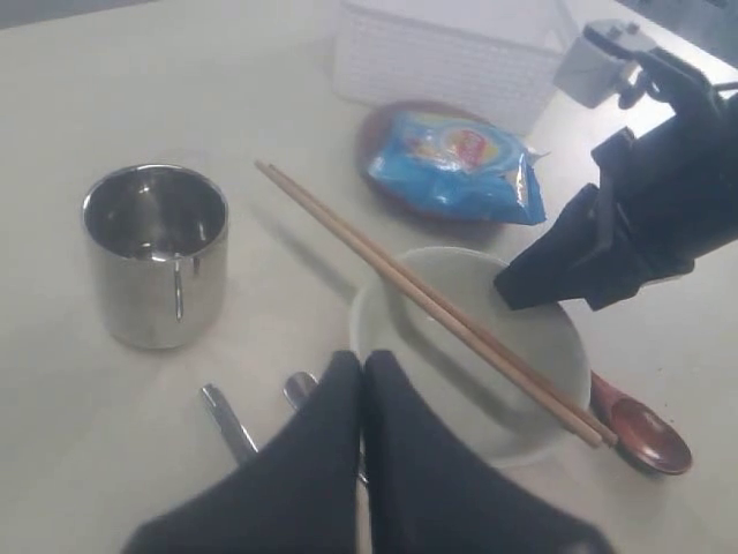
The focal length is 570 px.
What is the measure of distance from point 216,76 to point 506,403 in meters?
0.406

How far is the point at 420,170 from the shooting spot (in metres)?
0.423

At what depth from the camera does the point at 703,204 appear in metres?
0.265

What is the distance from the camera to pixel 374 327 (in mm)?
350

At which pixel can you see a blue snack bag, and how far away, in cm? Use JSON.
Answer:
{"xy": [456, 162], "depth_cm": 42.9}

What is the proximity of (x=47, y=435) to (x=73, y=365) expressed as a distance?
0.137 ft

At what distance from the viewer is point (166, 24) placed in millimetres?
599

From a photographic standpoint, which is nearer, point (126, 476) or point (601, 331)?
point (126, 476)

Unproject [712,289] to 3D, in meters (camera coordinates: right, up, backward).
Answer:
(0.290, -0.032, -0.483)

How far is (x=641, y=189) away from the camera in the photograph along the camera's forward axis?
0.936ft

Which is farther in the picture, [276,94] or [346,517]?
[276,94]

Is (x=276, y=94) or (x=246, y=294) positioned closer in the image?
(x=246, y=294)

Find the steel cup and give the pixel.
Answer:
(156, 254)

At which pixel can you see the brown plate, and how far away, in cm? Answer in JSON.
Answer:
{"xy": [375, 136], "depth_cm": 47.1}

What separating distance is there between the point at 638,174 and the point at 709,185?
1.37 inches

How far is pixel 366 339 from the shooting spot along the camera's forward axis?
1.104 ft

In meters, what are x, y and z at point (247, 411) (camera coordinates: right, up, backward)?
(-0.068, -0.091, -0.325)

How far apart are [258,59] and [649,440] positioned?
1.595ft

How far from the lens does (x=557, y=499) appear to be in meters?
0.327

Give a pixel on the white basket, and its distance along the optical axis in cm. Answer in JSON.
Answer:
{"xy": [444, 52], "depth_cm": 50.7}

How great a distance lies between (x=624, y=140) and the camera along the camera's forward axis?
0.999 ft
